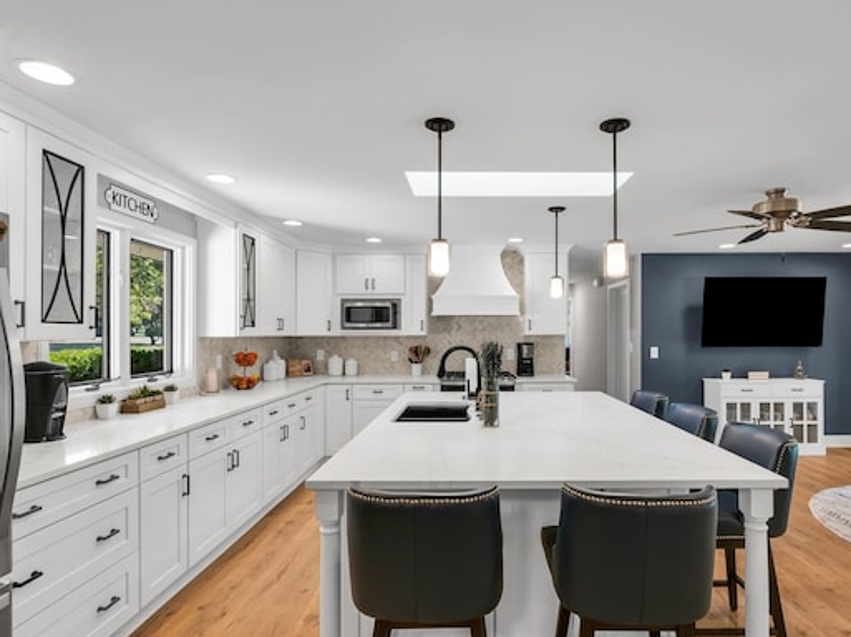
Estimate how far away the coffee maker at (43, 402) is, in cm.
236.5
